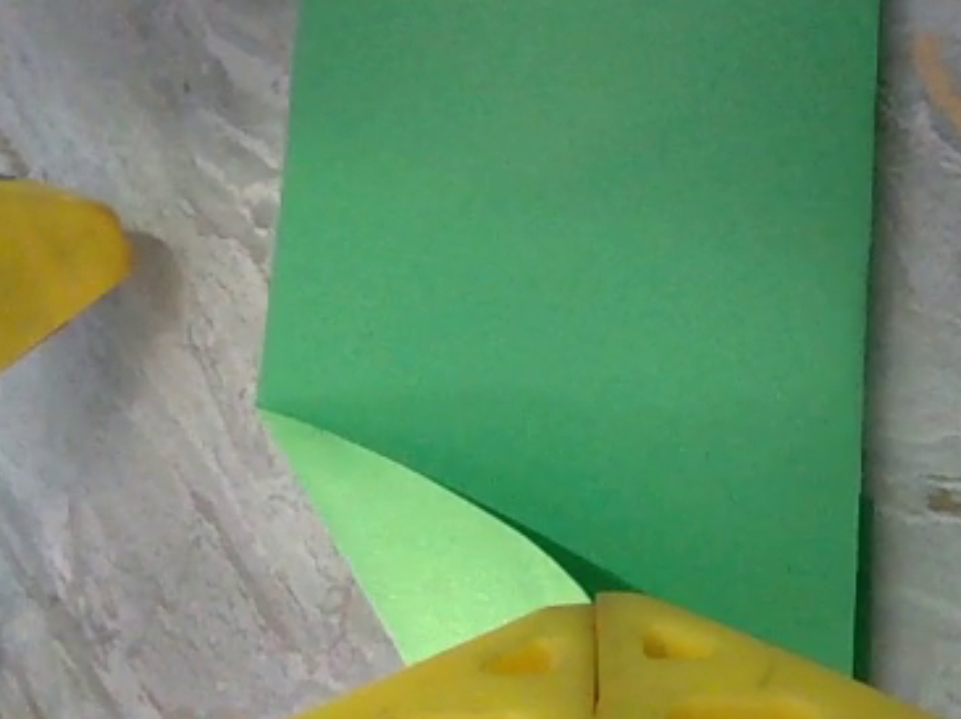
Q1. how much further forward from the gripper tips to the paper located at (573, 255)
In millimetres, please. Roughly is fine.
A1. 60 millimeters

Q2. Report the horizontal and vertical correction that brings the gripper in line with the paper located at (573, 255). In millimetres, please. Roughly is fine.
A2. 3 millimeters left, 12 millimeters up

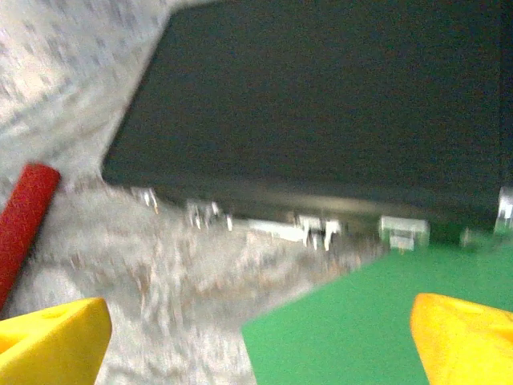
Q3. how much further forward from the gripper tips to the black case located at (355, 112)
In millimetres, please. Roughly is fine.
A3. 124 millimeters

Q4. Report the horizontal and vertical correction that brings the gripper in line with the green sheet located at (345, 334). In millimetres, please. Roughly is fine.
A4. 58 millimeters right, 102 millimeters down

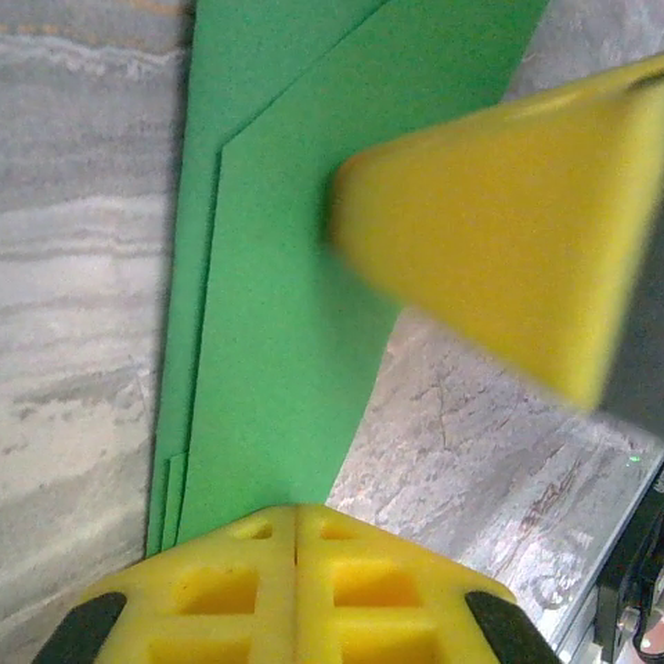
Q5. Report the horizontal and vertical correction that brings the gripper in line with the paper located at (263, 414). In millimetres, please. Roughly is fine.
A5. 4 millimeters left, 24 millimeters up

